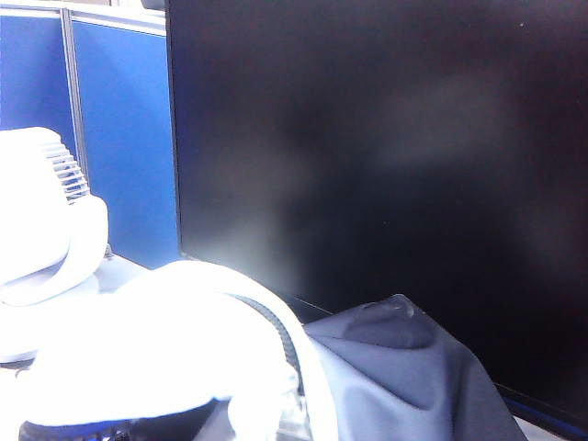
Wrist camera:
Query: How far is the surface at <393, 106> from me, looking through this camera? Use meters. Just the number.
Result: 0.341
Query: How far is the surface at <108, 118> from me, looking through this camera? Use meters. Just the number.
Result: 0.743
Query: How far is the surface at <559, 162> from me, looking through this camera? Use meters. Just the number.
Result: 0.299
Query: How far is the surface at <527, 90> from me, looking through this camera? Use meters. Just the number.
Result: 0.292
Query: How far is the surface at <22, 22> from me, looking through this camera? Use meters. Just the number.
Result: 0.634
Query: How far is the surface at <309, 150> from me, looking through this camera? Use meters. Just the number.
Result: 0.395
